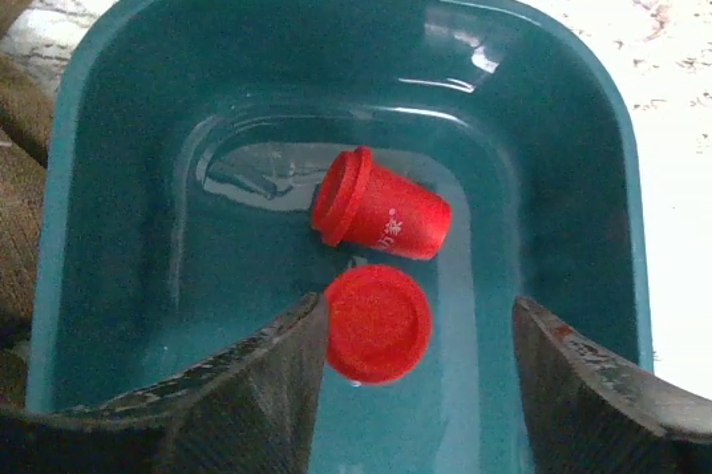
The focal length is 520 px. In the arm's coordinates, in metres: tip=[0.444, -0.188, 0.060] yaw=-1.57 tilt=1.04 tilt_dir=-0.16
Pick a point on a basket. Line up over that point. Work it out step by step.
Basket: at (558, 136)
Going straight down, the gripper lands at: (394, 307)
Gap right in the picture ~ 0.061 m
Gap up in the picture ~ 0.061 m
Picture right, in the arm's axes = (cos(yaw), sin(yaw)) = (cos(-1.57), sin(-1.57)) = (0.001, -1.000)
Picture up, in the arm's axes = (-sin(yaw), cos(yaw)) = (1.000, 0.001)
Move = gap right * picture right + gap up * picture up = 0.061 * (0.001, -1.000) + 0.061 * (1.000, 0.001) = (0.061, -0.061) m
New position = tip + move = (0.444, -0.188) + (0.061, -0.061) = (0.505, -0.249) m
Distance to move = sqrt(0.061**2 + (-0.061)**2) = 0.086 m
Lined up already (within 0.02 m)? 0.086 >= 0.02, so no
